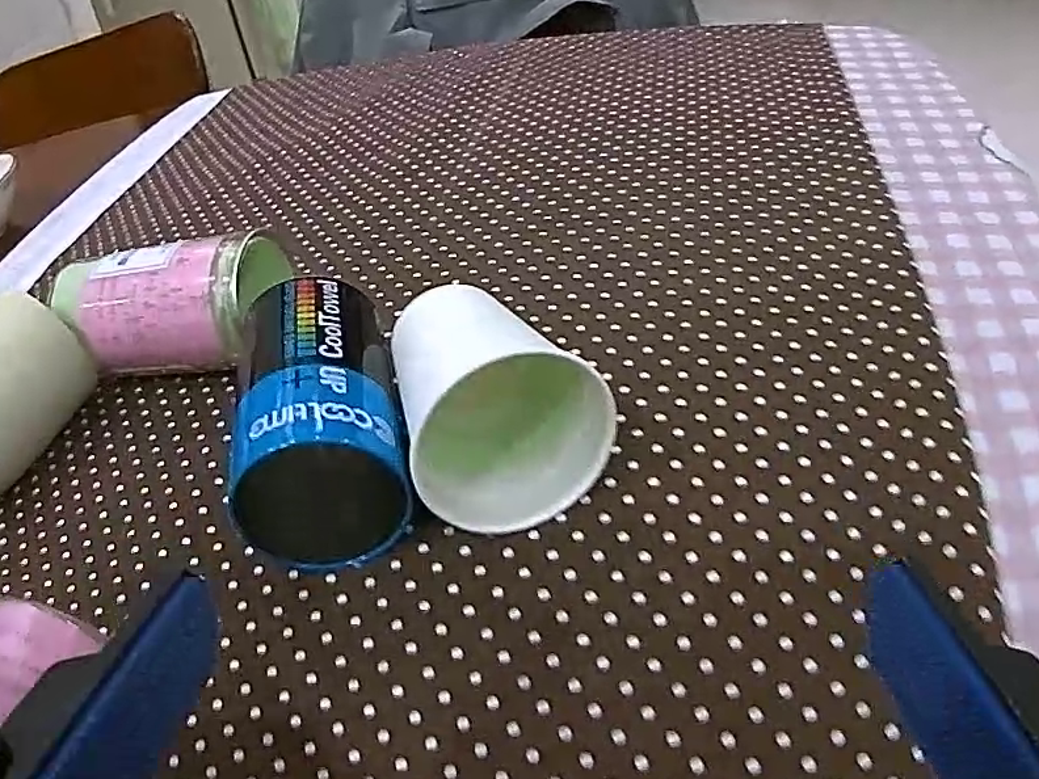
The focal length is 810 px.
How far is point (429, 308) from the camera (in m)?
0.313
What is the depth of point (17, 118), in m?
1.003
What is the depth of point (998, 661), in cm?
8.1
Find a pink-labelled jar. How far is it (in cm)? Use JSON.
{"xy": [169, 306], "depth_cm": 35.6}
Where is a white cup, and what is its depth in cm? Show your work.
Position in the image: (512, 424)
Edge pixels: (393, 356), (586, 491)
Span in pixels = √((586 - 393)² + (491 - 356)²) = 236 px
Real span ≈ 8.6 cm
Distance = focal length · real span / span in pixels = 810 · 8.6 / 236 = 29.5 cm
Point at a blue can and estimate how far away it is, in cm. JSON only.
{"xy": [315, 483], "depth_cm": 26.3}
